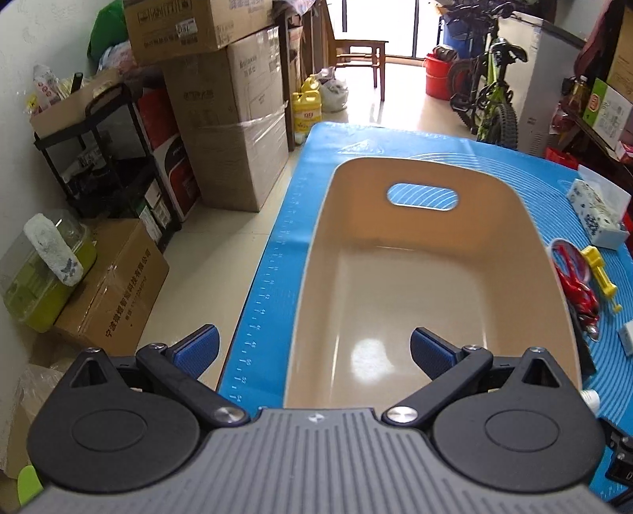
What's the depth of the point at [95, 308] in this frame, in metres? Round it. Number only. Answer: 0.57
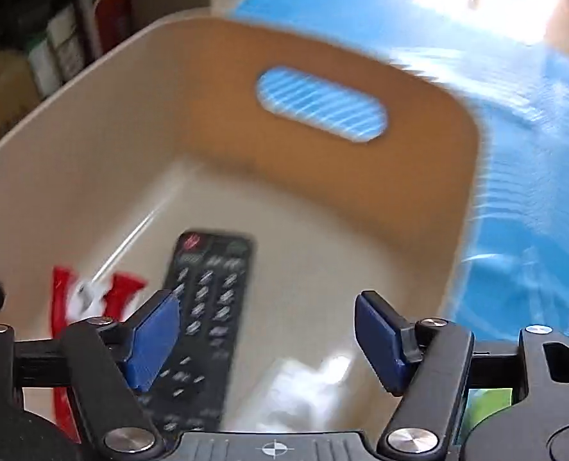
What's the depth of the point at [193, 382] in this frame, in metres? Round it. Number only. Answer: 0.23
